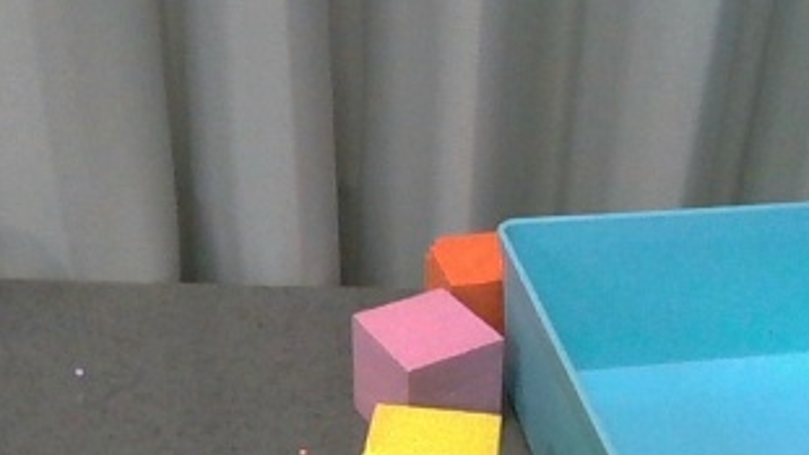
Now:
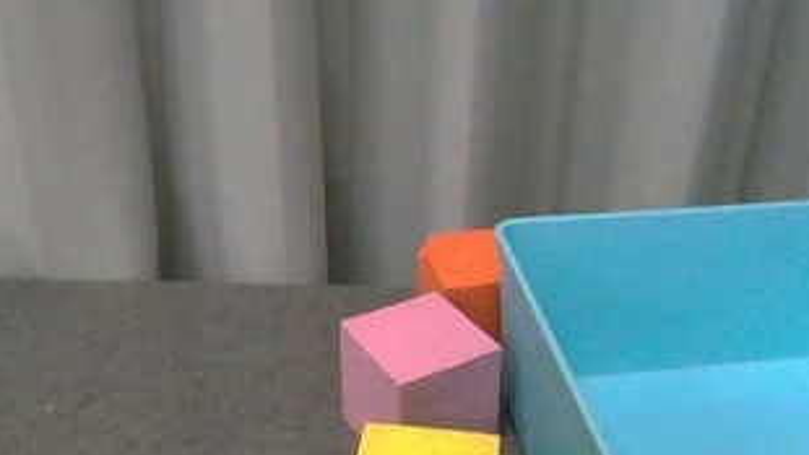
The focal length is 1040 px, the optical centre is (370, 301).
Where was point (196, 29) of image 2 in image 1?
[218, 44]
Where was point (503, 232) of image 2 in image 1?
[505, 232]
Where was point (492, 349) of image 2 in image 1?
[495, 340]
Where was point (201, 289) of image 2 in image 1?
[220, 290]
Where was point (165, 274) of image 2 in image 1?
[186, 276]
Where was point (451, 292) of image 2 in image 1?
[456, 289]
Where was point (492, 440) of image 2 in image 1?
[494, 420]
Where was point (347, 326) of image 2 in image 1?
[358, 319]
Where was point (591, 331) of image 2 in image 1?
[589, 326]
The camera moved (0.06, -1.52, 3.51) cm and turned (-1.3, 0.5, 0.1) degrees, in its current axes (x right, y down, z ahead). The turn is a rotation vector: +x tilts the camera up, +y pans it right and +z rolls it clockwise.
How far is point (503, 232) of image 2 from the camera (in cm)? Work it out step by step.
Match in image 1: (505, 232)
Lens distortion: small
Without the rotation = (505, 232) rotated by (1.3, -0.5, -0.1) degrees = (496, 208)
Disparity in y = 208 - 232 = -24 px
Pixels from centre = 208 - 301 = -93 px
Depth = (focal length × move down - pixels from centre × move ahead) / disparity = (1040 × (-1.52) - (-93) × 3.51) / (-24) = (-1580.8 - (-326.43)) / (-24) = -1254.37 / (-24) = 52.3 cm
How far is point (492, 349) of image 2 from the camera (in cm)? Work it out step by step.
Match in image 1: (495, 340)
Lens distortion: small
Without the rotation = (495, 340) rotated by (1.3, -0.5, -0.1) degrees = (486, 316)
Disparity in y = 316 - 349 = -33 px
Pixels from centre = 316 - 301 = 15 px
Depth = (focal length × move down - pixels from centre × move ahead) / disparity = (1040 × (-1.52) - 15 × 3.51) / (-33) = (-1580.8 - 52.65) / (-33) = -1633.45 / (-33) = 49.5 cm
